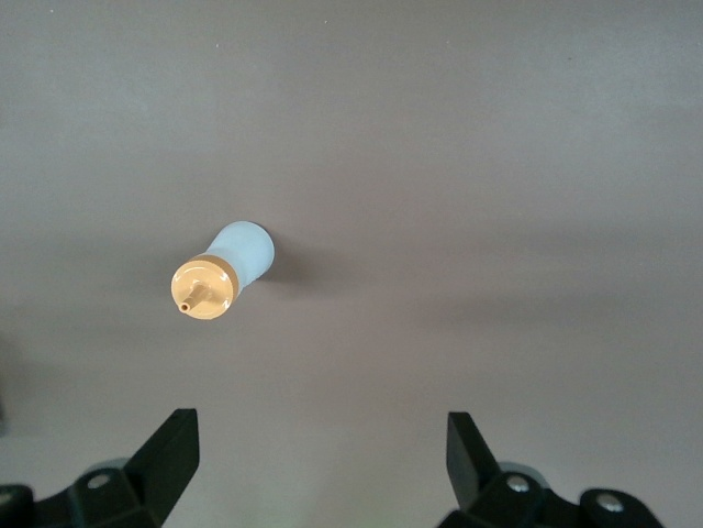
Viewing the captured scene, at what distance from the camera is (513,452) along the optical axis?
58.3 cm

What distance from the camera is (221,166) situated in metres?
0.487

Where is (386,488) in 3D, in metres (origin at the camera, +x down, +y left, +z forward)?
(0.318, -0.045, 0.603)

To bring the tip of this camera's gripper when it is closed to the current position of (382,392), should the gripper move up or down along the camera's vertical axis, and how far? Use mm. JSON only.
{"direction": "down", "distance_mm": 107}

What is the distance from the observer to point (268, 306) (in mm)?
532

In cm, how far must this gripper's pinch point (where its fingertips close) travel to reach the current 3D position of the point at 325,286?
36.2

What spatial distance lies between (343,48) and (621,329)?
47.5cm

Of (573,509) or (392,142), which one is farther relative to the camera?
(392,142)

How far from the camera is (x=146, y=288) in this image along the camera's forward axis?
0.528 m

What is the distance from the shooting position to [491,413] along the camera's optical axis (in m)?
0.567

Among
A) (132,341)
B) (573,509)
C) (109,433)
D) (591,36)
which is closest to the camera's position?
(573,509)

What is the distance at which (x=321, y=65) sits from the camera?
45.7 centimetres

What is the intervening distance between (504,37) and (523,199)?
174 millimetres

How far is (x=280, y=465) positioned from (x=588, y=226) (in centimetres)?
51.1

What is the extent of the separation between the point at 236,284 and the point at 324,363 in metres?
0.218

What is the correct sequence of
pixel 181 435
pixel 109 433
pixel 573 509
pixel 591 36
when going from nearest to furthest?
pixel 573 509 < pixel 181 435 < pixel 591 36 < pixel 109 433

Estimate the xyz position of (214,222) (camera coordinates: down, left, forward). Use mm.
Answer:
(-51, 166, 505)

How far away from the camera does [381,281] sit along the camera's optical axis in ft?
1.705

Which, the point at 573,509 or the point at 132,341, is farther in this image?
the point at 132,341

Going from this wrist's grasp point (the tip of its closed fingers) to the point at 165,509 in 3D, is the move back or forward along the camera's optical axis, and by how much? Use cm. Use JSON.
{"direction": "back", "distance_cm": 4.1}

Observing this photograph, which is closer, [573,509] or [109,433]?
[573,509]

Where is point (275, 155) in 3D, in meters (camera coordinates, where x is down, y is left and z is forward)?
(-0.125, 0.090, 0.483)

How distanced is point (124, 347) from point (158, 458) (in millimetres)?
498

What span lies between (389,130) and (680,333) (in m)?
0.446

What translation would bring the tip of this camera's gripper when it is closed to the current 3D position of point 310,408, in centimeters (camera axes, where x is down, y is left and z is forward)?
(13.1, 4.8, 40.6)

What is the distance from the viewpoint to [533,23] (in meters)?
0.443

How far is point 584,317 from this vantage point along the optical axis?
529 millimetres
